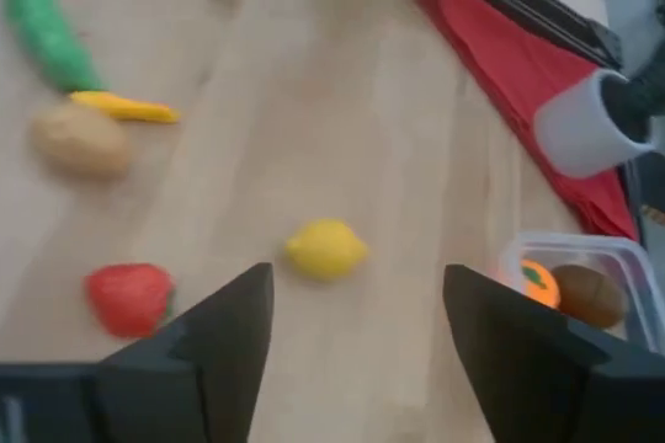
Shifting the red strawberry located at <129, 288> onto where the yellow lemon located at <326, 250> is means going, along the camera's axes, 10.7 cm to the right, 1.6 cm up and 5.9 cm forward.
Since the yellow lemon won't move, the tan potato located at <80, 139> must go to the right in the image to meet it.
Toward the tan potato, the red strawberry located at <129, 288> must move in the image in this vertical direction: up.
